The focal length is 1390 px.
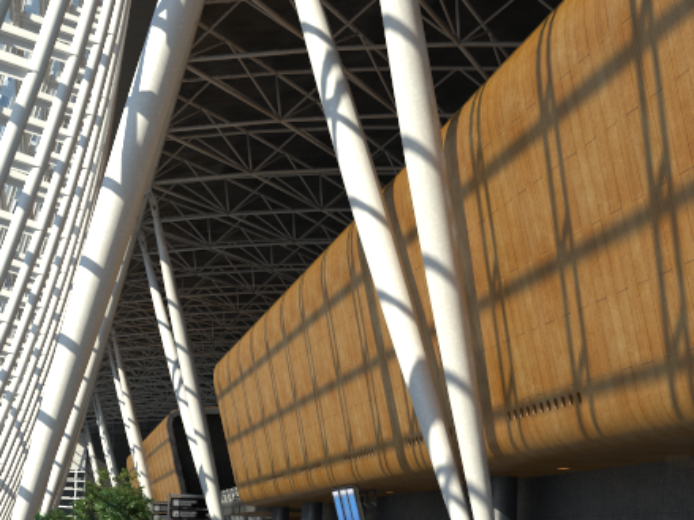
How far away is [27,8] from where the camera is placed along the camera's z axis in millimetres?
17455

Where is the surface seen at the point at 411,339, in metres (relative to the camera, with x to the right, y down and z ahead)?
(1.07, 1.30, 23.30)

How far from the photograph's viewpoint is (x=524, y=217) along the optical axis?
18856mm

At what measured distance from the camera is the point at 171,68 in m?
20.0

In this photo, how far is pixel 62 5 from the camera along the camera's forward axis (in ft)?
35.7

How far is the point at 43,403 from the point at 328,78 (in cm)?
816

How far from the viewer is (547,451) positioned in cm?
1975

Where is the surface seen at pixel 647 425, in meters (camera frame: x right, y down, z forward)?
(3.46, 1.92, 16.39)

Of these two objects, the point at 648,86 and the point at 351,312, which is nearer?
the point at 648,86

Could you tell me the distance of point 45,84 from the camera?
71.6 feet

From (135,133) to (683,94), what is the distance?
8263 millimetres

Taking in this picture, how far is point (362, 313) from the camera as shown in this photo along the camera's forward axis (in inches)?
1092

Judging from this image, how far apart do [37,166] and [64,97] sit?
27.8 inches

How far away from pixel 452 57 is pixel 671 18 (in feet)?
112

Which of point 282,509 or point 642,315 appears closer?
point 642,315

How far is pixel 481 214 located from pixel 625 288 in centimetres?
443

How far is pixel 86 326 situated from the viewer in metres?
19.9

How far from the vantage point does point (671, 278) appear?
1517 cm

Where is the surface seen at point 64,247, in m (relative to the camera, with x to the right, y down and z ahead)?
(-4.29, -0.21, 21.34)

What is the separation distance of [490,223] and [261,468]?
24.5m

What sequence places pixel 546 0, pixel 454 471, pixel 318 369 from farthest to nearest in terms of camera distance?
pixel 546 0, pixel 318 369, pixel 454 471

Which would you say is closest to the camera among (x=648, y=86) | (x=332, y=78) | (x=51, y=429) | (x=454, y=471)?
(x=648, y=86)
